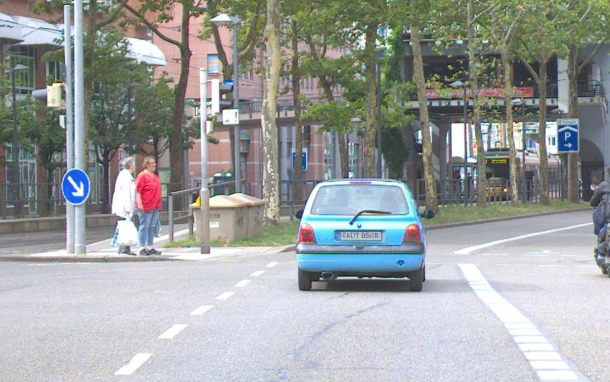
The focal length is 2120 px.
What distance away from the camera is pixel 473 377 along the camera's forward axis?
14.7m

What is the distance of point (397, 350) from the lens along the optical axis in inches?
663

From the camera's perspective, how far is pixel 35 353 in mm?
16712

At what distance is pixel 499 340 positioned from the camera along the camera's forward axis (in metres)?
17.6

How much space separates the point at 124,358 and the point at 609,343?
13.1 feet

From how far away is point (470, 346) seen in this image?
672 inches

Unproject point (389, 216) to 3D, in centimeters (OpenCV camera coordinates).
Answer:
(101, 30, 2539)

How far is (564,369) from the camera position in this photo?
15258 millimetres

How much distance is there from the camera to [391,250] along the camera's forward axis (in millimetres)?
25327

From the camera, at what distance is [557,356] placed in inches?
632

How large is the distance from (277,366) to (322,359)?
70cm

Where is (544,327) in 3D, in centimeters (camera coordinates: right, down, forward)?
(214, 120, 1888)

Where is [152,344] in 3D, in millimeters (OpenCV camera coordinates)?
(-1246, 1241, 17402)

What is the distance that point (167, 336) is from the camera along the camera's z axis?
18.1 metres
